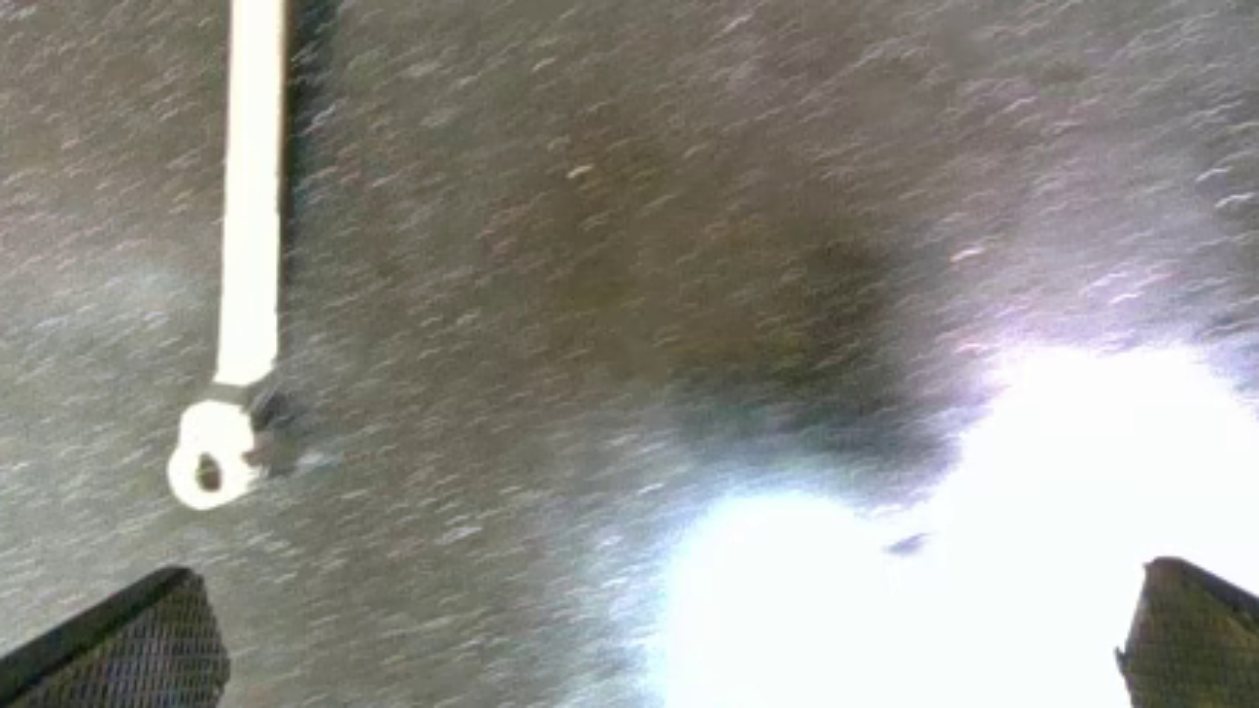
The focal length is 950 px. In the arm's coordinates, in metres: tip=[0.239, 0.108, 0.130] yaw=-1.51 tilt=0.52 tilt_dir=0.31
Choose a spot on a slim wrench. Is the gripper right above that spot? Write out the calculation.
Slim wrench: pixel (257, 161)
Where the gripper would land: (755, 455)
Offset right in the picture ~ -0.124 m
Offset up in the picture ~ 0.068 m
Picture right, in the arm's axes = (cos(yaw), sin(yaw)) = (cos(-1.51), sin(-1.51)) = (0.061, -0.998)
Picture up, in the arm's axes = (-sin(yaw), cos(yaw)) = (0.998, 0.061)
Move = offset right * picture right + offset up * picture up = -0.124 * (0.061, -0.998) + 0.068 * (0.998, 0.061) = (0.060, 0.128) m
New position = tip + move = (0.239, 0.108) + (0.060, 0.128) = (0.299, 0.236) m
Length of the move = sqrt(0.060**2 + 0.128**2) = 0.141 m
Lined up (within 0.02 m)? 0.141 >= 0.02, so no
